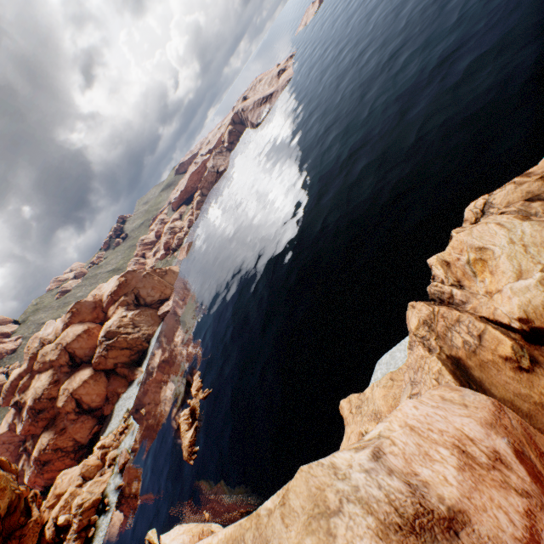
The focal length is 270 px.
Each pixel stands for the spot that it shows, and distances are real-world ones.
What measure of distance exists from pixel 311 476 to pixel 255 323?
48870mm

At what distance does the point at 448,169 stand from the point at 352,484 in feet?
134

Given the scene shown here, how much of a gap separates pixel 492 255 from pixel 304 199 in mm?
51598

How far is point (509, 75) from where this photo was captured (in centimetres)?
3441

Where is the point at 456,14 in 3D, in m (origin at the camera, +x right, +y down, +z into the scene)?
(33.81, -47.39, 49.97)

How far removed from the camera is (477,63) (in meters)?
39.8

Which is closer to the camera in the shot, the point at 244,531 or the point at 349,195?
the point at 244,531

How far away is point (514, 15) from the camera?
3862 cm

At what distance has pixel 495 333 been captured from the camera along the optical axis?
1154 cm

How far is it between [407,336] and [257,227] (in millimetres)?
52778

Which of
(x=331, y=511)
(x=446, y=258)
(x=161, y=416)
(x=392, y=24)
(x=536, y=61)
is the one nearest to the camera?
(x=331, y=511)

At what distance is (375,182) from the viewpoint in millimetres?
44875

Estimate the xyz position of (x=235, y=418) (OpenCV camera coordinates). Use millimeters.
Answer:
(-5806, 23567, 43719)

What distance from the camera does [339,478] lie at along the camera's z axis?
4.26 metres

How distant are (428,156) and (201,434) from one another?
5843cm

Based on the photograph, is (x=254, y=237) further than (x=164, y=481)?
Yes

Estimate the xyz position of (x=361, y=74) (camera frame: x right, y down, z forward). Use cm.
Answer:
(2295, -5059, 6962)

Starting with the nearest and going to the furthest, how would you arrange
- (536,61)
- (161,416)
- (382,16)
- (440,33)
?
(536,61) → (440,33) → (161,416) → (382,16)

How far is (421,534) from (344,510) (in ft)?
3.13

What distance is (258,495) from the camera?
33.6m

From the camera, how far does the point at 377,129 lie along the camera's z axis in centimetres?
5181

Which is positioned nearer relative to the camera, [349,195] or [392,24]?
[349,195]

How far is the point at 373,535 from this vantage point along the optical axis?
3.52 metres
